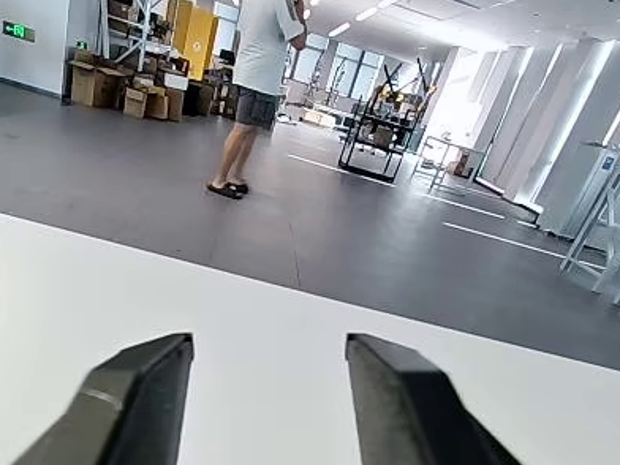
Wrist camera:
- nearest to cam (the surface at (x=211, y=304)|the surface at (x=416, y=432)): the surface at (x=416, y=432)
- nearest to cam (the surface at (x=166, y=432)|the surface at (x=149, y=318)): the surface at (x=166, y=432)
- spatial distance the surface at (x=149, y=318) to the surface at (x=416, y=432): 32.7cm
